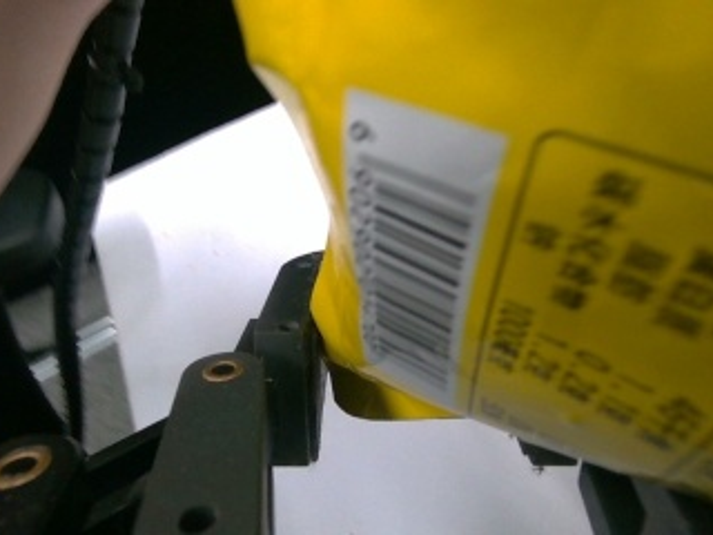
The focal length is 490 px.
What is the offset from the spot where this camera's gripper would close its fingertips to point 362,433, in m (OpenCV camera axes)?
(-0.009, 0.059, 0.084)

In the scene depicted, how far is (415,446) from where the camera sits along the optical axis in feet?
0.616

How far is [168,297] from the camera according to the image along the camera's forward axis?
27.5 cm

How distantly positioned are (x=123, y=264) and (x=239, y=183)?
90 millimetres

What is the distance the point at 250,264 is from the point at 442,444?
149 millimetres

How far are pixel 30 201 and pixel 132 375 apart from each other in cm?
10.2

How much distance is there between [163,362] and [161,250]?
0.086 meters

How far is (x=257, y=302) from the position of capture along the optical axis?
0.258 metres

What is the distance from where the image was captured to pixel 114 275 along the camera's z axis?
0.300m

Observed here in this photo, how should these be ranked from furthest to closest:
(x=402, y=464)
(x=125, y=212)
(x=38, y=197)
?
(x=125, y=212) → (x=38, y=197) → (x=402, y=464)

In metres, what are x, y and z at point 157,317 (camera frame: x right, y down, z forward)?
(-0.110, 0.028, 0.268)

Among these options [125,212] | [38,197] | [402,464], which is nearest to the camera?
[402,464]

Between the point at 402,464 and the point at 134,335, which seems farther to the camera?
the point at 134,335

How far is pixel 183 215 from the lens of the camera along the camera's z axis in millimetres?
323

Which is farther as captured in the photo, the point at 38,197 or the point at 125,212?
the point at 125,212

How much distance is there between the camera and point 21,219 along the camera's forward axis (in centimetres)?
23.4

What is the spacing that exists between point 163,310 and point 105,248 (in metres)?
0.083

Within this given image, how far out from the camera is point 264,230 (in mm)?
295

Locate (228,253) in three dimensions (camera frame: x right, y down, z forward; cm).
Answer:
(-7.6, -0.9, 28.9)

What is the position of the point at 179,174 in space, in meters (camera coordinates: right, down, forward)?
(-0.130, -0.068, 0.356)

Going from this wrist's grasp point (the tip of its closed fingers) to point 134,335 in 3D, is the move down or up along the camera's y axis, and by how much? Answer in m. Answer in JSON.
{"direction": "down", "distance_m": 0.028}

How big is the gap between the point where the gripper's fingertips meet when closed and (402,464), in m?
0.099

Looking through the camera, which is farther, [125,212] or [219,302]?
[125,212]

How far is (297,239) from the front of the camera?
0.283 m

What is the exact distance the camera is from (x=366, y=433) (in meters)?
0.196
